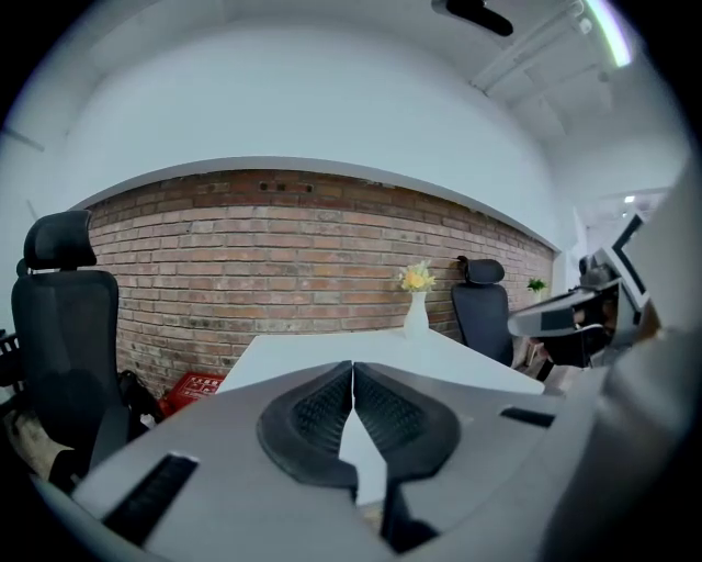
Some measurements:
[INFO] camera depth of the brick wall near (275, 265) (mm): 642
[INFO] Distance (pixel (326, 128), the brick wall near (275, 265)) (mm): 591
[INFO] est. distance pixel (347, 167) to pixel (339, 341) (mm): 694
